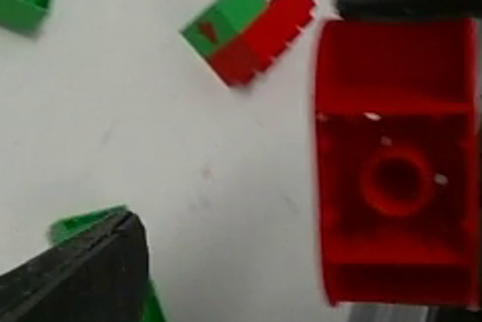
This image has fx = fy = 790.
Input: Would tapping the red lego at (x=396, y=93) from the right move it closer to the middle of the image?
Output: yes
Input: To set a sponge in the same half of the image as the red lego at (x=396, y=93), should the robot put it in the left or right half?
Output: right
